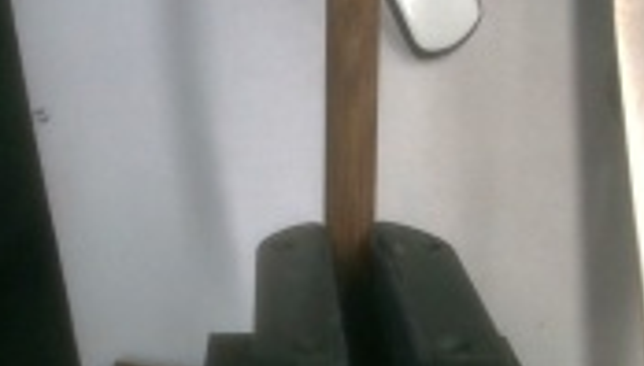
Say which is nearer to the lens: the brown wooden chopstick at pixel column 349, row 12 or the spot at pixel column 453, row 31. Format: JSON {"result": "brown wooden chopstick at pixel column 349, row 12"}
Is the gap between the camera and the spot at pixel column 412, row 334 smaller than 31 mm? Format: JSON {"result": false}
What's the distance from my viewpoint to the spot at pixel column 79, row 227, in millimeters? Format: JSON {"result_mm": 156}
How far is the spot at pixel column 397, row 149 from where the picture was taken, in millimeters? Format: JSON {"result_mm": 165}
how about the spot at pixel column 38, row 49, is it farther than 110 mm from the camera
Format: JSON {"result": true}
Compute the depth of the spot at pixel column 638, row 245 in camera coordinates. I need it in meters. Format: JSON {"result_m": 0.155}
